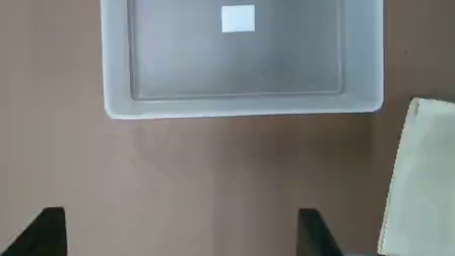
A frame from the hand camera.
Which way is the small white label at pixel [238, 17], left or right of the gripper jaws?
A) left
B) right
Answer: B)
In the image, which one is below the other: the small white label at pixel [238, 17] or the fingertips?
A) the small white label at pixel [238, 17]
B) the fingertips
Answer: B)
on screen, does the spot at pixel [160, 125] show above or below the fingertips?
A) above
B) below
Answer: A)
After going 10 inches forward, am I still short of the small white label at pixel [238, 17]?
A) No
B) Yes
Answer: B)
